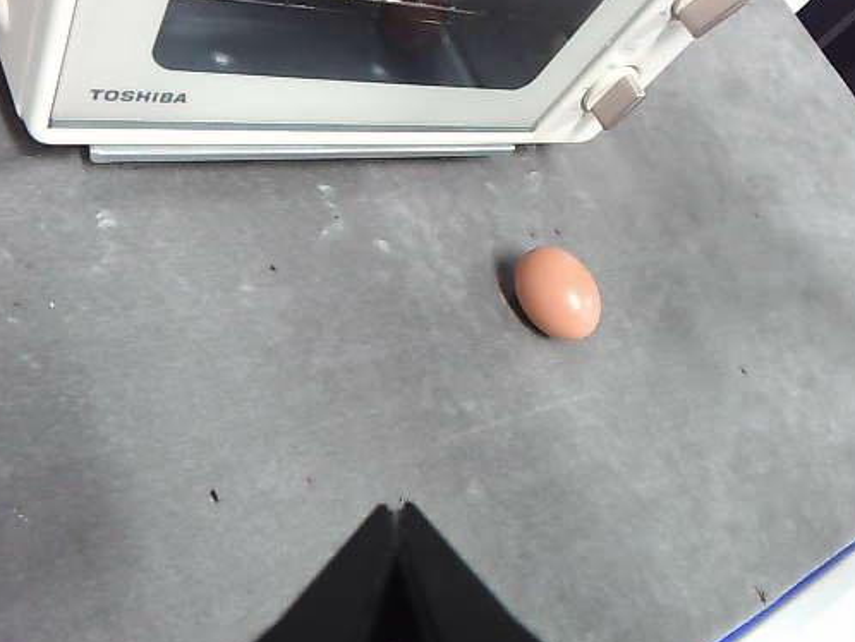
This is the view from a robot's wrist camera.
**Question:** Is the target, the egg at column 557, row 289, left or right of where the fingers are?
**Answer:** right

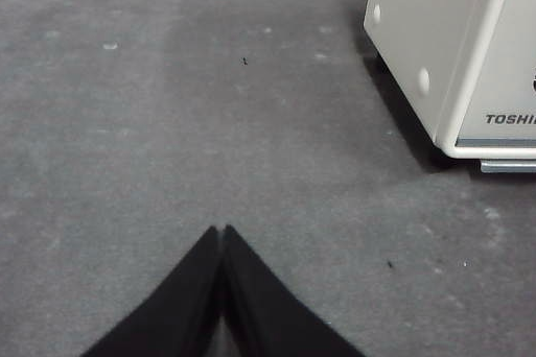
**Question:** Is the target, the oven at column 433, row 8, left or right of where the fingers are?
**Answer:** right

